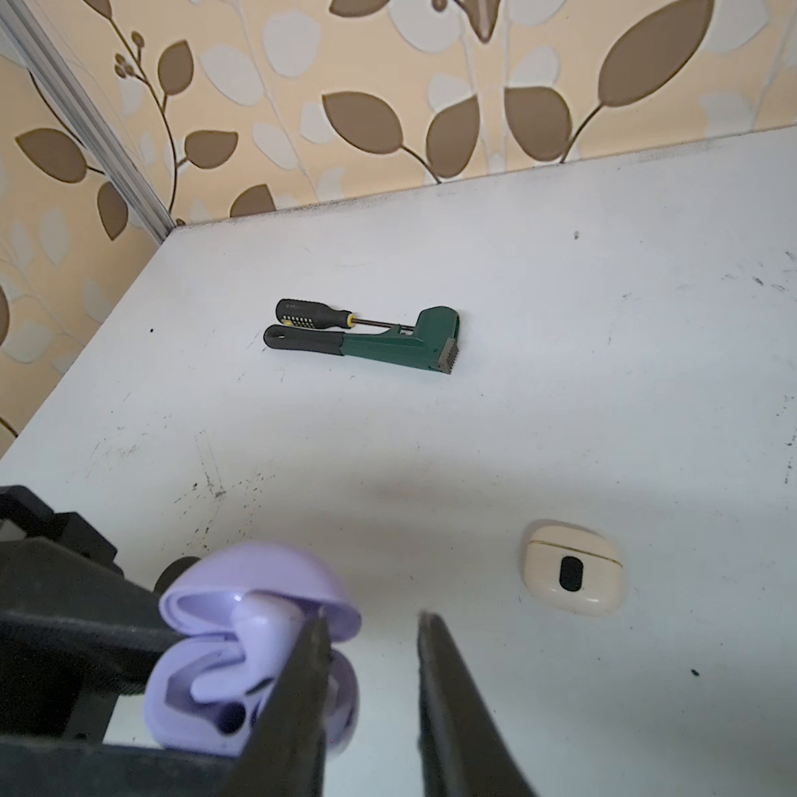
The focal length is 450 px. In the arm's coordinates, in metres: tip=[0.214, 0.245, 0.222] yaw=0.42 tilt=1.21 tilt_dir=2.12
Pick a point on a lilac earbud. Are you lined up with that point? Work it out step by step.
Lilac earbud: at (265, 616)
Where the gripper would land if lowered straight down: (494, 747)
Error right in the image ≈ -0.024 m
Error up in the image ≈ 0.006 m
Image right, in the arm's axes = (cos(yaw), sin(yaw)) = (cos(0.42), sin(0.42)) = (0.913, 0.408)
Image up, in the arm's axes = (-sin(yaw), cos(yaw)) = (-0.408, 0.913)
Move = error right * image right + error up * image up = -0.024 * (0.913, 0.408) + 0.006 * (-0.408, 0.913) = (-0.024, -0.004) m
Target = tip + move = (0.214, 0.245) + (-0.024, -0.004) = (0.190, 0.241) m
Length of the move = sqrt((-0.024)^2 + (-0.004)^2) = 0.024 m
Lined up (within 0.02 m)? 0.024 >= 0.02, so no
